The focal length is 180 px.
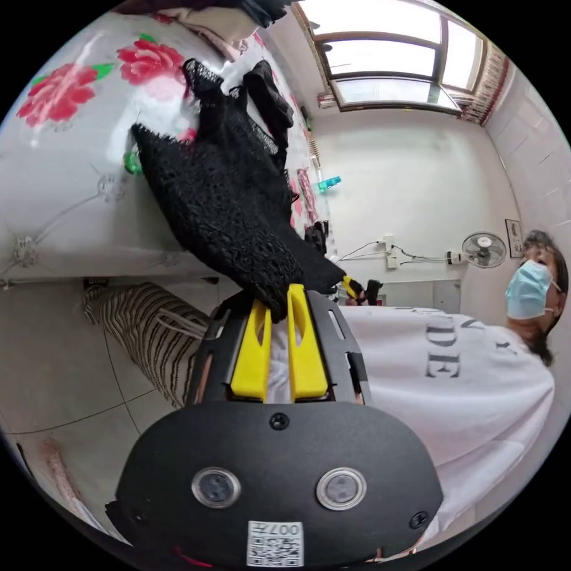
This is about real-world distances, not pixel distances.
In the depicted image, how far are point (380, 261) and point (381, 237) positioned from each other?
31.3 cm

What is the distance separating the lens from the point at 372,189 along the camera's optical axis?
2.031m

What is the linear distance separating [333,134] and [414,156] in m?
1.267

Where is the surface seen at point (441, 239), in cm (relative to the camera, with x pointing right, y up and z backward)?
(203.9, 59.7, -173.4)

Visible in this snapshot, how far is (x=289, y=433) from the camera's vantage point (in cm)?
4.3

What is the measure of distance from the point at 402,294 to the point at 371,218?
108.0cm

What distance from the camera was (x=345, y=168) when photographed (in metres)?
2.134

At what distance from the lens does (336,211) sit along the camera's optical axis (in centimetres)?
226.7

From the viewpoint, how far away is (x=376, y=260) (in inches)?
83.16

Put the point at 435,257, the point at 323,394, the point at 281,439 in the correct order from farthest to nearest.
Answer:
the point at 435,257
the point at 323,394
the point at 281,439

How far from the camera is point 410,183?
1.805m

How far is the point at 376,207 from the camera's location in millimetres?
2039

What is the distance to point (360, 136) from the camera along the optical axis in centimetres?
194.7

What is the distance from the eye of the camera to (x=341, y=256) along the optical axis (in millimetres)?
2293

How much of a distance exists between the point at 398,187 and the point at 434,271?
121.4cm

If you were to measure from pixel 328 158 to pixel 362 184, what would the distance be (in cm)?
66.2

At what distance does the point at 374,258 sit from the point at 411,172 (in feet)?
4.512

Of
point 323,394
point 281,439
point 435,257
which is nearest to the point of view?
point 281,439

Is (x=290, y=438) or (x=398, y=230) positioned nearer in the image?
(x=290, y=438)

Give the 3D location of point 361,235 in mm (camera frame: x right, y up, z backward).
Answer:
(1004, 651, -2160)

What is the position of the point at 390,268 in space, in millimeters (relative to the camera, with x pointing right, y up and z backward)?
(1359, 221, -2052)

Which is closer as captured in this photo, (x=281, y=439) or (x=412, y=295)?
(x=281, y=439)

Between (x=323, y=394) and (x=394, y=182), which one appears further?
(x=394, y=182)
